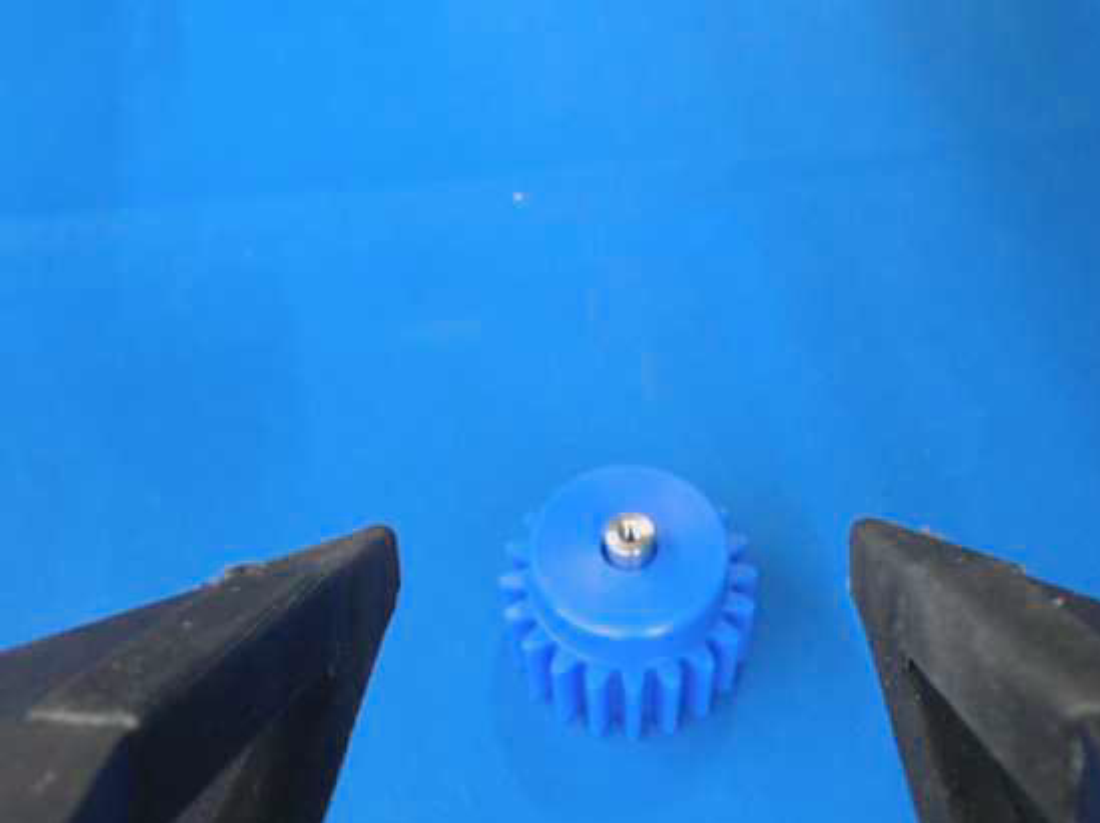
The physical width of the gear comes out to 6.6 centimetres.
The distance between the lens and the gear is 30.7 centimetres.
